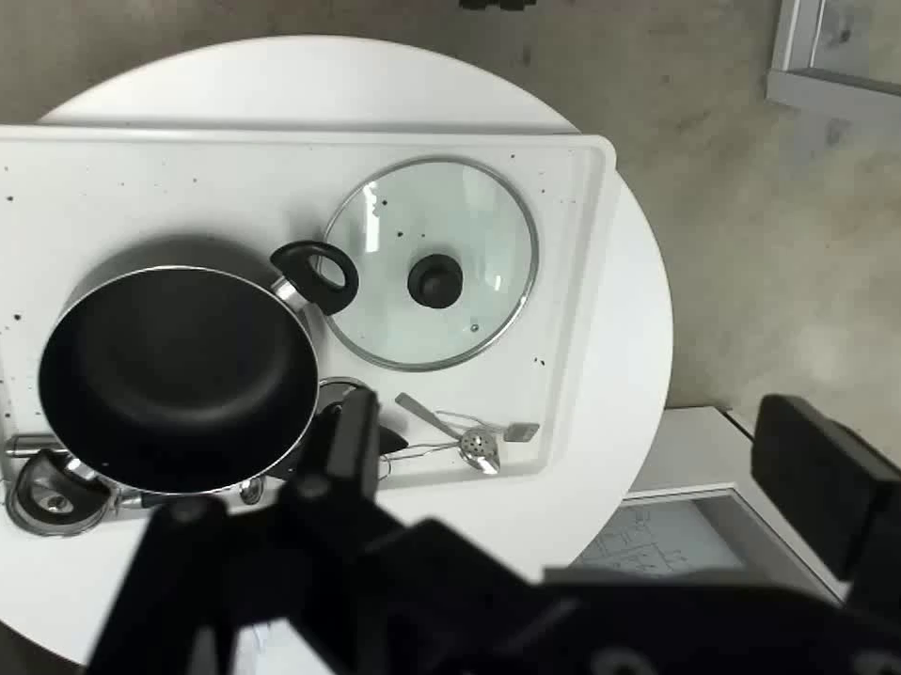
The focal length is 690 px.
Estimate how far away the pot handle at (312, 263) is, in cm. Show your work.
Physical span ≈ 7.5 cm
Edge pixels: (291, 242), (351, 302)
Span in the image = √((351 - 291)² + (302 - 242)²) = 85 px
Distance = focal length × physical span / span in the image = 690 × 7.5 / 85 = 60.9 cm
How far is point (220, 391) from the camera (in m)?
0.76
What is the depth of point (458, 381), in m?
0.83
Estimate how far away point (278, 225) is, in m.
0.70
